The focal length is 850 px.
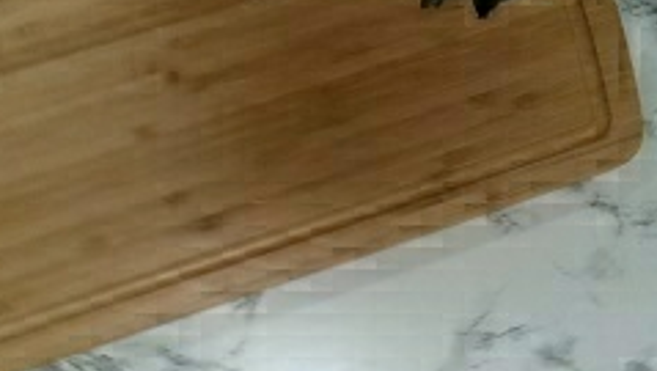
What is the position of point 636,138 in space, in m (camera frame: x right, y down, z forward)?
(0.146, -0.022, 0.406)

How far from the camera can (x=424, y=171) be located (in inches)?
15.65

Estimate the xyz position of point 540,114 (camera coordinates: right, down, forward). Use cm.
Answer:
(10.1, -3.4, 40.5)

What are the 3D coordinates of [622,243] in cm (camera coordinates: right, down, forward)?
(14.3, 2.8, 41.8)

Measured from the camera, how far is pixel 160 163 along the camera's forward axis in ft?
1.291

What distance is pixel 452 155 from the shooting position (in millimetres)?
399

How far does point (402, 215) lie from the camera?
0.393m

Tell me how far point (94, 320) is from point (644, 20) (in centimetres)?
30.9

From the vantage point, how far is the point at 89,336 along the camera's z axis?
385 mm

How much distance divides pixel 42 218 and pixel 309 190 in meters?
0.123

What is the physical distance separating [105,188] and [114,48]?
0.222ft

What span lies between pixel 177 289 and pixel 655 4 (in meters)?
0.281

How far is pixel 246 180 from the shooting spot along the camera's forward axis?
39.4 cm

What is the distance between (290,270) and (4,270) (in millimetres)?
130

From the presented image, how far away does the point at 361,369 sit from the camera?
1.319 ft

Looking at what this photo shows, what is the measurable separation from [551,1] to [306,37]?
12.1 cm

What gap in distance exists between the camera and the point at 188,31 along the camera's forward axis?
1.326 ft

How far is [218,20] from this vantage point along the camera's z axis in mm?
406
